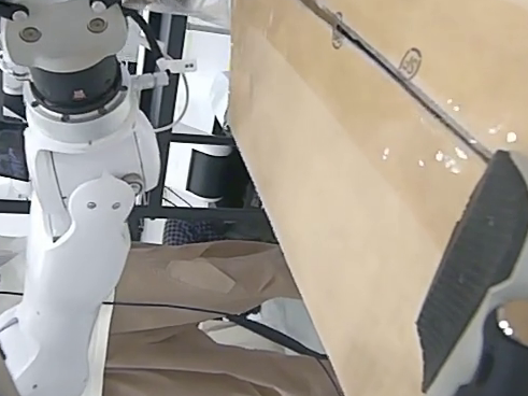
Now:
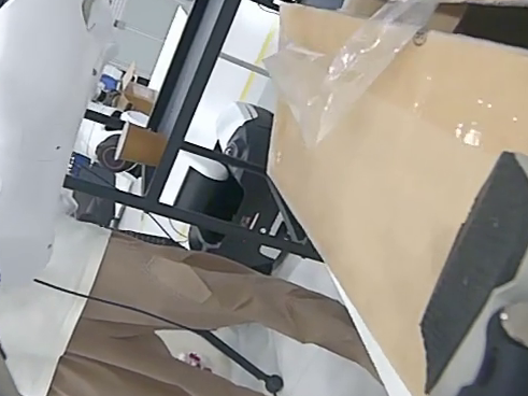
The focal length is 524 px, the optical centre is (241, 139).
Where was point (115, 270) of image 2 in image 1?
[136, 282]
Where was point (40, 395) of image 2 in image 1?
out of view
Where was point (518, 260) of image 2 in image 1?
on the gripper
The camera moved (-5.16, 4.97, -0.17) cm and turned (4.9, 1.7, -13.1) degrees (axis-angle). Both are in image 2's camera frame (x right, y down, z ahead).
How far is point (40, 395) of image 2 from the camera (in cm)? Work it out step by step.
In image 1: out of view, so can't triangulate
Estimated depth ≈ 81.9 cm
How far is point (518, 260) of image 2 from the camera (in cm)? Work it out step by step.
In image 1: it moves with the camera, so can't triangulate
Estimated depth ≈ 7.9 cm
